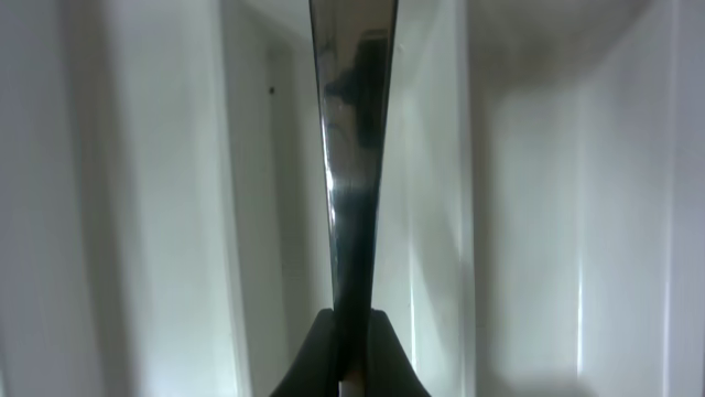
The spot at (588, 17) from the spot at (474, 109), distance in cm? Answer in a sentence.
Measured point to point, the spot at (588, 17) and the spot at (474, 109) are 7.0 centimeters apart.
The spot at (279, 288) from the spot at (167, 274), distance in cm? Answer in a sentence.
Measured point to point, the spot at (279, 288) and the spot at (167, 274) are 6.2 centimeters apart.
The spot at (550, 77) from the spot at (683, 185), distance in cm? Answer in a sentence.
Measured point to point, the spot at (550, 77) and the spot at (683, 185) are 8.6 centimeters apart.
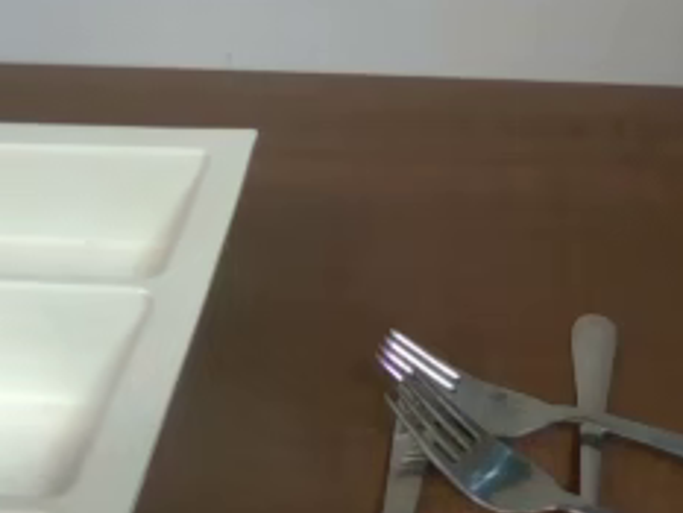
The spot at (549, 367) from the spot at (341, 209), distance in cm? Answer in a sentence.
Measured point to point, the spot at (549, 367) and the spot at (341, 209) are 14.4 centimeters apart.
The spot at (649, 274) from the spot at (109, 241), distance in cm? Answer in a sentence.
Measured point to point, the spot at (649, 274) and the spot at (109, 241) are 24.6 centimeters apart.
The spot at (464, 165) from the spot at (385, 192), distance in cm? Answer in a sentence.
Measured point to point, the spot at (464, 165) and the spot at (385, 192) are 5.1 centimeters apart.
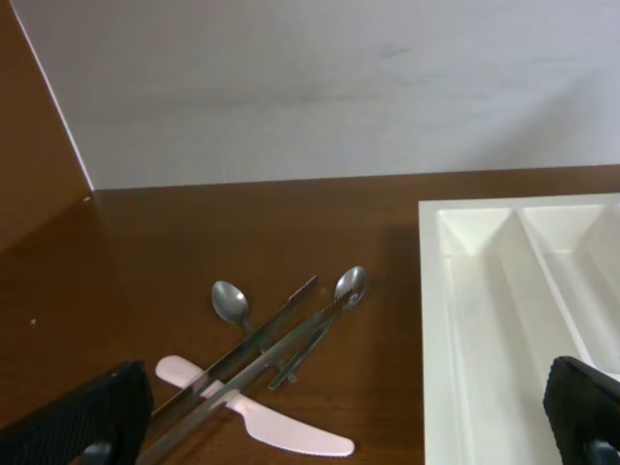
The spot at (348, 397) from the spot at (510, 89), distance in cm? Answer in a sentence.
Measured point to point, the spot at (348, 397) and the spot at (510, 89) are 44.3 centimeters apart.
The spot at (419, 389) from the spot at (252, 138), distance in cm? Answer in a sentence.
Measured point to point, the spot at (419, 389) and the spot at (252, 138) are 45.4 centimeters apart.
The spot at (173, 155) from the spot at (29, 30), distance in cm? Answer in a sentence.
Measured point to point, the spot at (173, 155) and the spot at (29, 30) are 25.4 centimeters apart.
